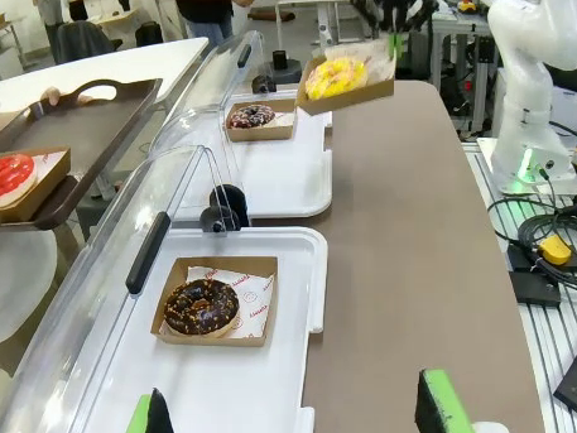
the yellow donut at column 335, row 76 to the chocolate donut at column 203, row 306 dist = 0.355 metres.
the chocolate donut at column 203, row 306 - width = 0.090 metres.
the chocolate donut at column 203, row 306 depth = 0.555 metres.
